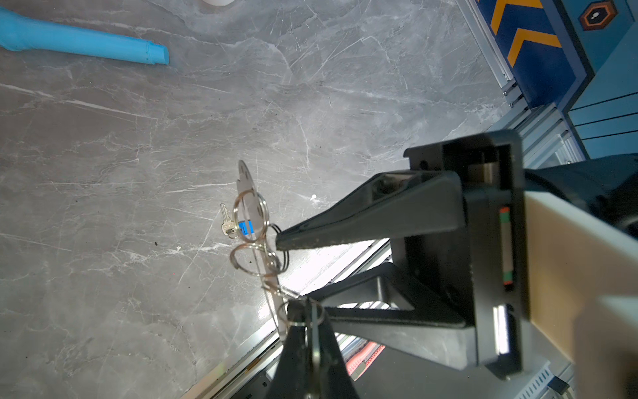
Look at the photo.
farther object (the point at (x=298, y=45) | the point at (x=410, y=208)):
The point at (x=298, y=45).
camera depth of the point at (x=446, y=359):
0.094 metres.
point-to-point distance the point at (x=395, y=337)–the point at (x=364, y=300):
0.039 metres.
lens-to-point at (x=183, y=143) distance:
0.382 metres.
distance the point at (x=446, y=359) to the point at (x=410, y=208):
0.063 metres.
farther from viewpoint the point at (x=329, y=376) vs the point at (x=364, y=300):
The point at (x=364, y=300).
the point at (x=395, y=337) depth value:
0.097 metres.
